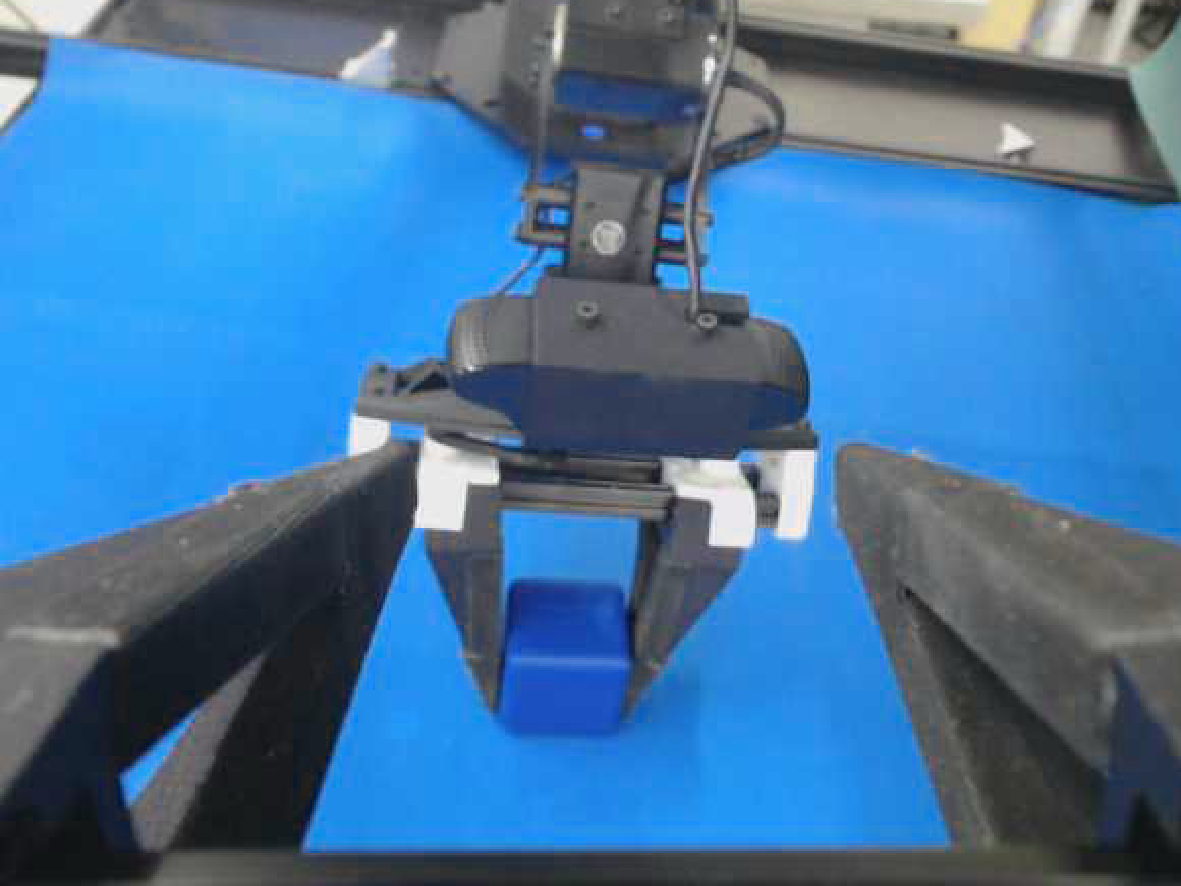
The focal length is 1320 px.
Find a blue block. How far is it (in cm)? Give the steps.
Location: (565, 658)
Edge pixels: (564, 581), (564, 736)
Apparent size = 736 - 581 = 155 px
Real size ≈ 5.2 cm
Distance from the camera = focal length * real size / apparent size = 1320 * 5.2 / 155 = 44.3 cm
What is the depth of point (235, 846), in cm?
11.4
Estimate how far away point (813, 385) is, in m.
0.629
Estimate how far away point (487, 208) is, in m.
0.704
